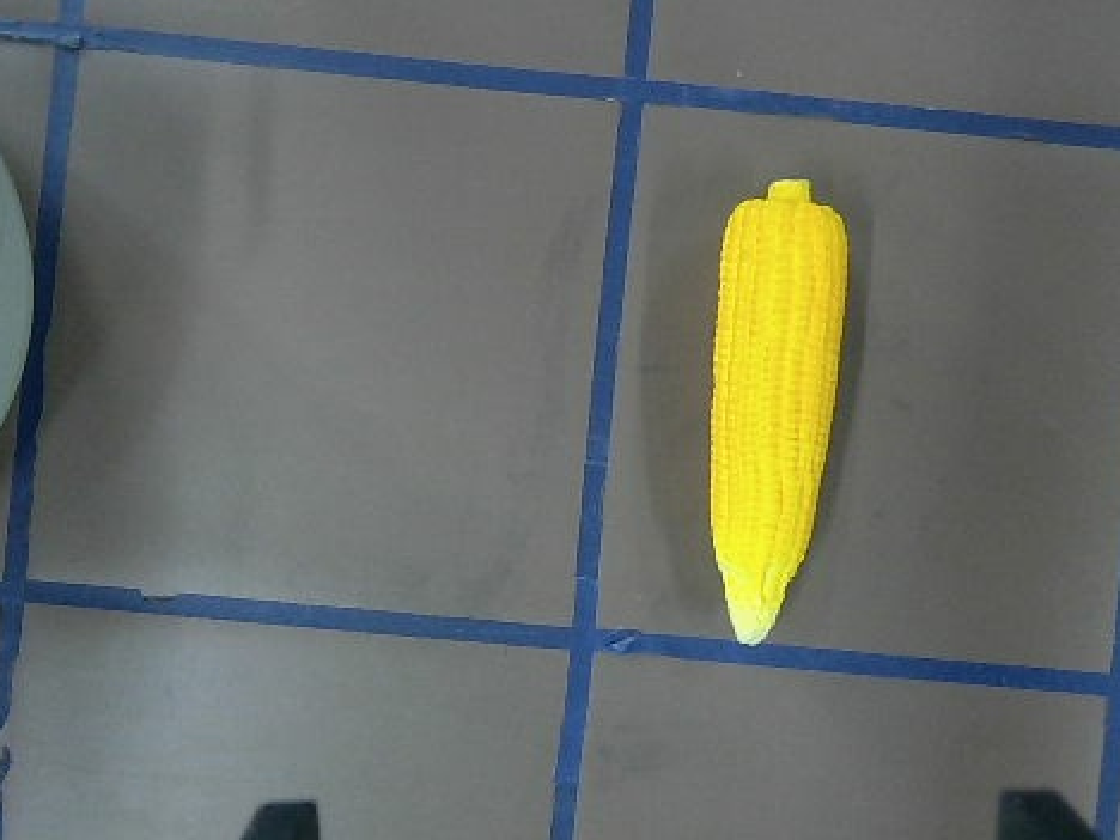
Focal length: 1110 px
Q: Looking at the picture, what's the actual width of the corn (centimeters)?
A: 4.7 centimetres
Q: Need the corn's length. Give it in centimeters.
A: 19.0 centimetres
